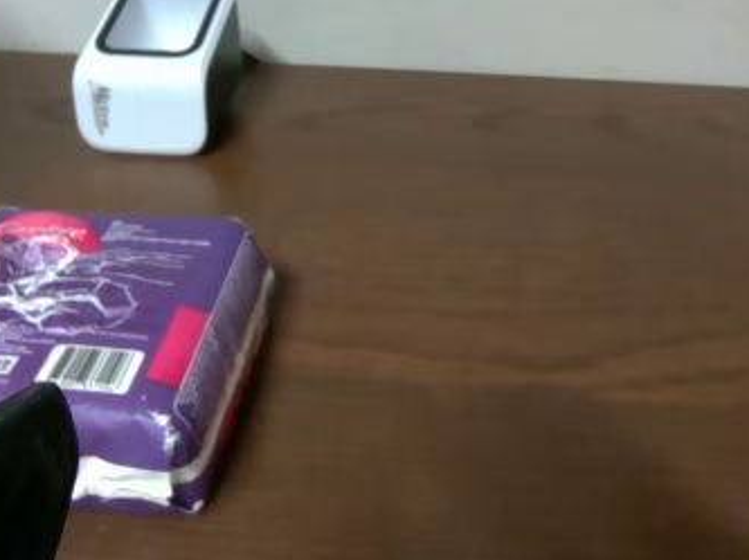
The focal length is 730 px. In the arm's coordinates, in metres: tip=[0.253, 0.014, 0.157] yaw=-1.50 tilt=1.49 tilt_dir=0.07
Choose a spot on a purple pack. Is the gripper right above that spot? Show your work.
Purple pack: pixel (104, 304)
Spot straight below the gripper: below the image
Gap right in the image ≈ -0.120 m
Gap up in the image ≈ 0.144 m
Image right, in the arm's axes = (cos(yaw), sin(yaw)) = (cos(-1.50), sin(-1.50)) = (0.071, -0.997)
Image up, in the arm's axes = (-sin(yaw), cos(yaw)) = (0.997, 0.071)
Move = gap right × image right + gap up × image up = -0.120 × (0.071, -0.997) + 0.144 × (0.997, 0.071) = (0.135, 0.130) m
New position = tip + move = (0.253, 0.014) + (0.135, 0.130) = (0.388, 0.144) m
Length of the move = √(0.135² + 0.130²) = 0.187 m
Lined up (within 0.02 m)? 0.187 ≥ 0.02, so no
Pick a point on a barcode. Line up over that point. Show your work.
Barcode: pixel (88, 369)
Spot straight below the gripper: below the image
Gap right in the image ≈ -0.114 m
Gap up in the image ≈ 0.113 m
Image right, in the arm's axes = (cos(yaw), sin(yaw)) = (cos(-1.50), sin(-1.50)) = (0.071, -0.997)
Image up, in the arm's axes = (-sin(yaw), cos(yaw)) = (0.997, 0.071)
Move = gap right × image right + gap up × image up = -0.114 × (0.071, -0.997) + 0.113 × (0.997, 0.071) = (0.105, 0.122) m
New position = tip + move = (0.253, 0.014) + (0.105, 0.122) = (0.358, 0.136) m
Length of the move = √(0.105² + 0.122²) = 0.161 m
Lined up to begin with (within 0.02 m)? 0.161 ≥ 0.02, so no
